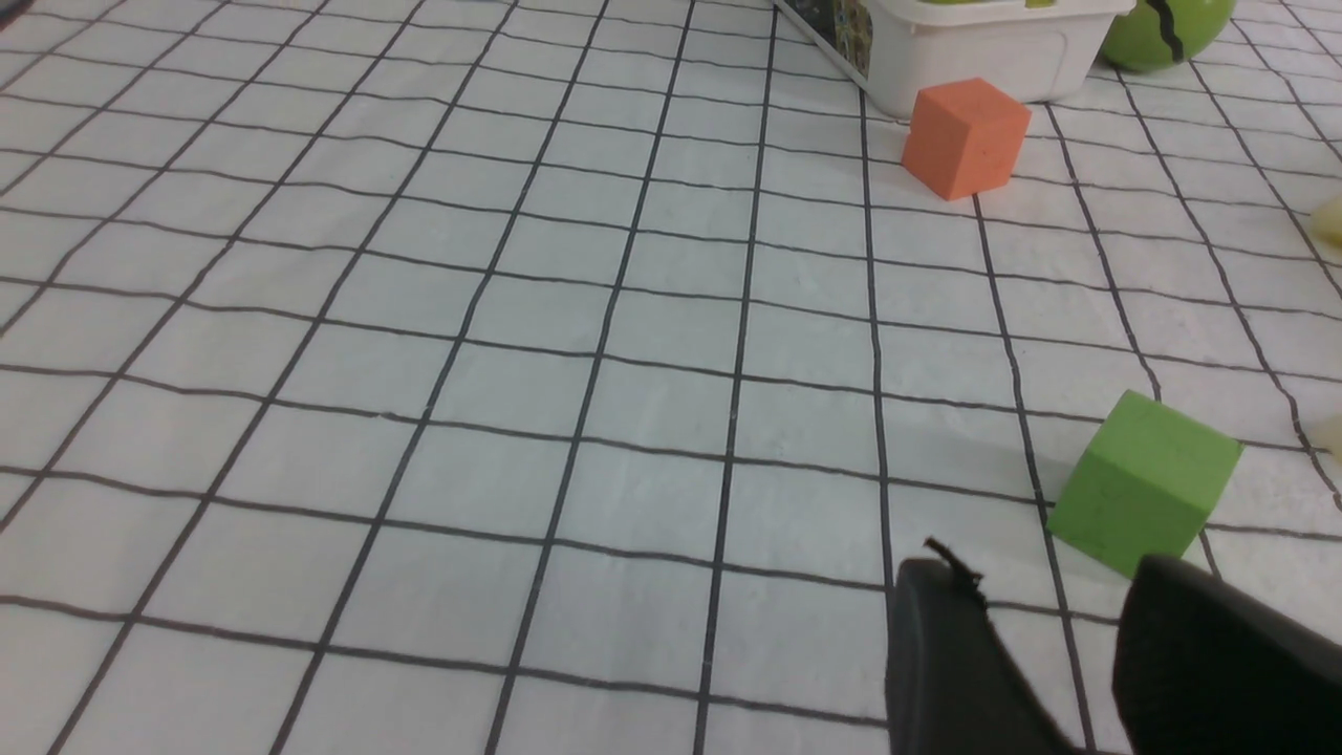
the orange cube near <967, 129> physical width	48 millimetres
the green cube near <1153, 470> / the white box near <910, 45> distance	250 millimetres
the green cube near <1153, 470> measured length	47 millimetres
